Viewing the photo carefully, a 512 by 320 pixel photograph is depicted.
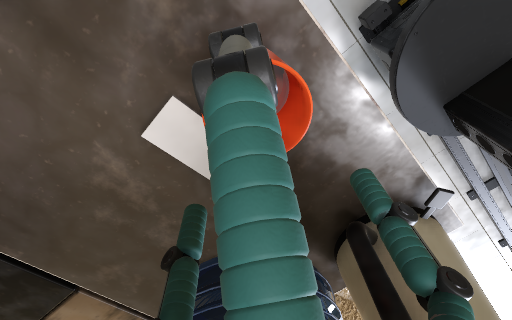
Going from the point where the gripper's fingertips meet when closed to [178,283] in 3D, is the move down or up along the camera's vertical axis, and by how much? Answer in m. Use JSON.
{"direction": "down", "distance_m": 0.064}

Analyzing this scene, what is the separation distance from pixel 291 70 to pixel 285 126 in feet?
0.210

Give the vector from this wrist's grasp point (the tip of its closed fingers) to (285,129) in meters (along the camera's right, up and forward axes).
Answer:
(0.019, 0.025, 0.079)

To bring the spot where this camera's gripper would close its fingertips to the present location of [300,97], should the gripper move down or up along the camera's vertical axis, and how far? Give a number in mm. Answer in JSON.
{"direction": "up", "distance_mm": 50}

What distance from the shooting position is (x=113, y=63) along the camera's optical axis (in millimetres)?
272

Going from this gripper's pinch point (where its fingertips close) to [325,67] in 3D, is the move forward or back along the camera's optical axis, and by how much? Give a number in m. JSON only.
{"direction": "forward", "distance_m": 0.111}

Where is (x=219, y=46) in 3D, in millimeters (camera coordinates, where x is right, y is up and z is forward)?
(-12, 39, 99)

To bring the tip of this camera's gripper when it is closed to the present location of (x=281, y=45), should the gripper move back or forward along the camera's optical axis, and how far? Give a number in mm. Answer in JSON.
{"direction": "forward", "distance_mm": 97}

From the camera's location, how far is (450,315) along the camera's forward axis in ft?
0.356

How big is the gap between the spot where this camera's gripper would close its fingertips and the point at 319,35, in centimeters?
15.7

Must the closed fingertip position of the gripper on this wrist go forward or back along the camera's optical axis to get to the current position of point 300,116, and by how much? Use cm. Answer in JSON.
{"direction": "forward", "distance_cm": 6.3}

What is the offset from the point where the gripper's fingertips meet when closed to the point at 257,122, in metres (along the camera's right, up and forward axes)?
(-0.007, 0.006, -0.121)

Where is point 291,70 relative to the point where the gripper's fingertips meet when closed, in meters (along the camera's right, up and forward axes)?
(0.018, 0.061, 0.026)

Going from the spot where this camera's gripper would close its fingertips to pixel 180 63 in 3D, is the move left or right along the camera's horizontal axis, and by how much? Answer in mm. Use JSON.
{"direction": "left", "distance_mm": 79}

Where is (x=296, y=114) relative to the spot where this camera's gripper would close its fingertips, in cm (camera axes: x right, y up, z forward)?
(2.8, 3.7, 7.1)

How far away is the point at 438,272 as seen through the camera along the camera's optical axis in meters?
0.123

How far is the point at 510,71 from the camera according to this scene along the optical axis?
0.697 metres

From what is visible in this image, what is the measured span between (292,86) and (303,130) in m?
0.048

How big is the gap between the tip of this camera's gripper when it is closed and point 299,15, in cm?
15.6

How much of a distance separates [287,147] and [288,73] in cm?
6.4
